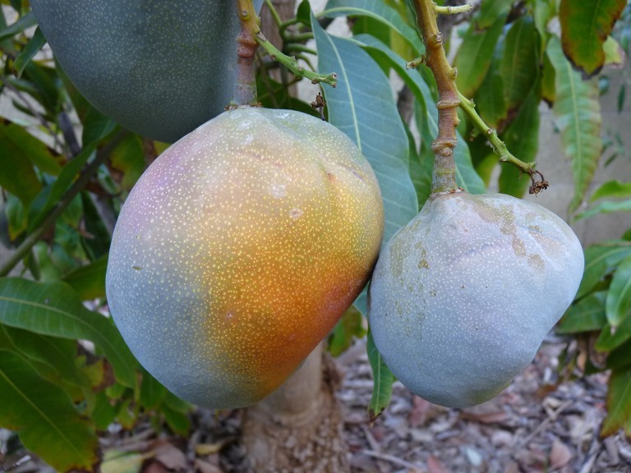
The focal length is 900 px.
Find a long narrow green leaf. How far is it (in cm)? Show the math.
Position in the image: (370, 122)
Opposite edges: (314, 19), (409, 219)
Size in pixels = sqrt((409 - 314)^2 + (219 - 19)^2) = 221 px
True size: about 9.5 cm
Depth = focal length * true size / size in pixels = 900 * 9.5 / 221 = 38.7 cm
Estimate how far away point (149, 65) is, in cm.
32.6
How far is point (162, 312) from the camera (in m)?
0.284
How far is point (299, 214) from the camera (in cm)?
28.5
